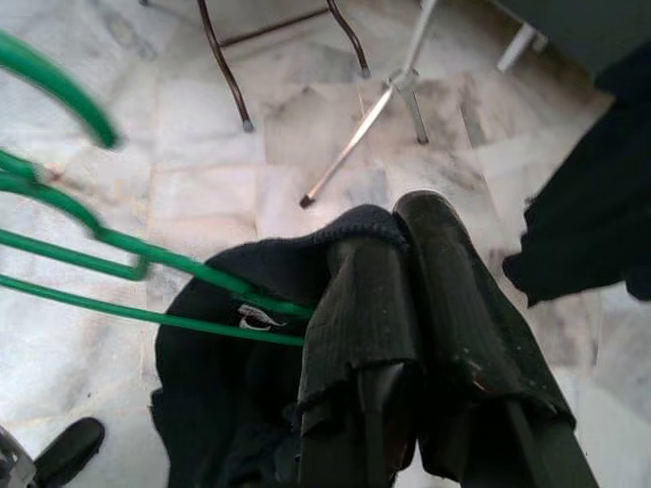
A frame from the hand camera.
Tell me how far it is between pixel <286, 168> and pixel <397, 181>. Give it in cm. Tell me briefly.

approx 30.6 cm

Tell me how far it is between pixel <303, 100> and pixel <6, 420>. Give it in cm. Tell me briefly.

approx 101.5 cm

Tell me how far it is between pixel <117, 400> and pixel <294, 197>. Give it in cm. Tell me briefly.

approx 58.7 cm

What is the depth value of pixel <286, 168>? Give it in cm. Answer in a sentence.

It's roughly 109.2 cm from the lens.

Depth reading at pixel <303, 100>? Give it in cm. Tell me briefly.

About 121.9 cm.

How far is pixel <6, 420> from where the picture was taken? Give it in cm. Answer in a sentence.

Its depth is about 73.3 cm.

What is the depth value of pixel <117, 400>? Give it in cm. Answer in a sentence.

I'd say 77.8 cm.

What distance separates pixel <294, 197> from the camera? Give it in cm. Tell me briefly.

Somewhere near 105.3 cm.

